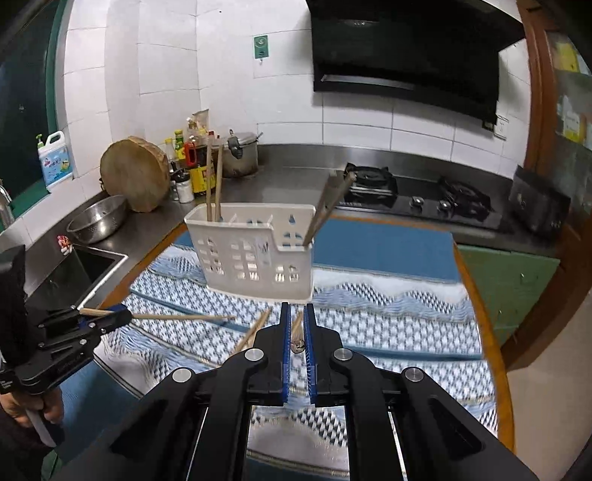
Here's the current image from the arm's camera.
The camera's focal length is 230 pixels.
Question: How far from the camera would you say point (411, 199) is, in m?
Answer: 0.785 m

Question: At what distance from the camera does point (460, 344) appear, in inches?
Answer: 10.5 in

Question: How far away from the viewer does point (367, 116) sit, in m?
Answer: 0.934 m

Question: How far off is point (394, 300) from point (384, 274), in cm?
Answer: 6.6 cm

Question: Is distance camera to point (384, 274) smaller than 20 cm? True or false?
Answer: false

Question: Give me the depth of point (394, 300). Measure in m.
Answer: 0.361 m

